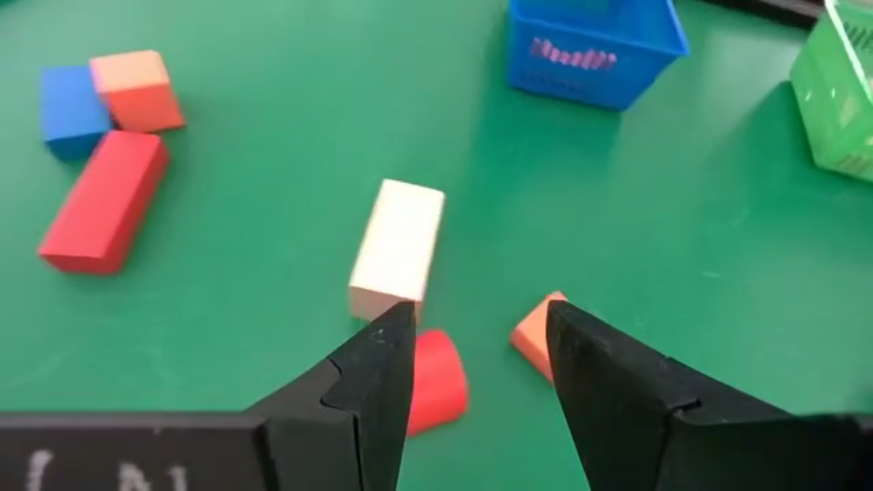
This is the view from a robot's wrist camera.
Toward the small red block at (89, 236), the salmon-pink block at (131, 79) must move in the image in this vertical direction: down.
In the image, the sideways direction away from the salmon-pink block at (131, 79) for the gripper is right.
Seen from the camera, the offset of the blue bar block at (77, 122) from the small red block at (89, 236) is 3.7 centimeters left, 6.0 centimeters up and 3.7 centimeters forward.
